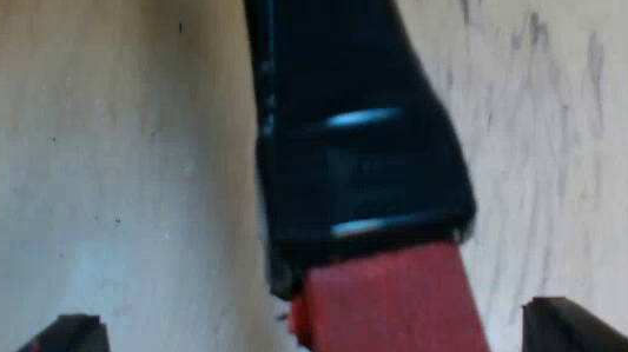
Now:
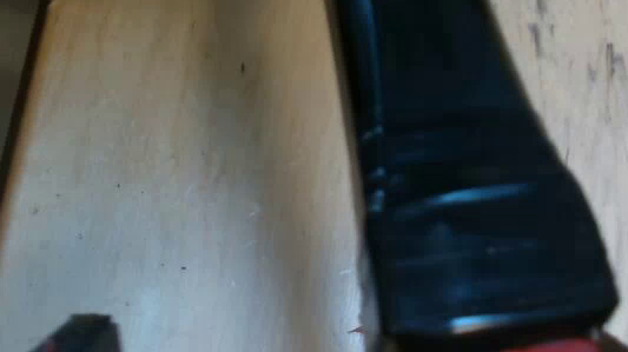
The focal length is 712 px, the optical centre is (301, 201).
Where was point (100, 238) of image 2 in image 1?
[35, 190]
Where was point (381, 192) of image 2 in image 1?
moved
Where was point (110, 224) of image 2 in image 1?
[45, 176]
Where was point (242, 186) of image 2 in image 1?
[177, 142]
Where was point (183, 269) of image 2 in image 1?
[117, 221]
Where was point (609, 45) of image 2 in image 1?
[534, 14]
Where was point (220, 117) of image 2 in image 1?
[158, 74]
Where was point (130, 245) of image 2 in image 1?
[65, 197]
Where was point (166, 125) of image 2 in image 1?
[103, 81]
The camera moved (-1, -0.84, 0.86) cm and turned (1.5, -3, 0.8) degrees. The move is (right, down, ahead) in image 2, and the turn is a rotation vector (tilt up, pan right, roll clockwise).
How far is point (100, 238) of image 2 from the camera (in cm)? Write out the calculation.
Match in image 1: (35, 190)
Lens distortion: small
Corrected for the turn = (35, 190) rotated by (-1.5, 3, -0.8) degrees = (77, 212)
Disparity in y = 212 - 238 = -26 px
Pixels from centre = 212 - 201 = 11 px
Depth = (focal length * move down - pixels from centre * move ahead) / disparity = (712 * (-0.84) - 11 * 0.86) / (-26) = (-598.08 - 9.46) / (-26) = -607.54 / (-26) = 23.4 cm
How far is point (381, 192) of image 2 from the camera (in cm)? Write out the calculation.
Match in image 1: it moved, so can't triangulate
Depth ~ 8.0 cm
